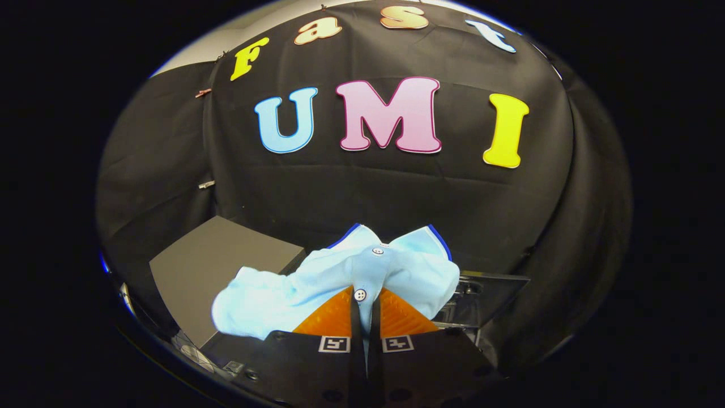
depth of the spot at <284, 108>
61.3 centimeters.
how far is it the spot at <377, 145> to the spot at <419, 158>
My estimate is 15.5 centimeters.
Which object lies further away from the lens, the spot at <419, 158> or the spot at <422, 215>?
The farther one is the spot at <422, 215>.
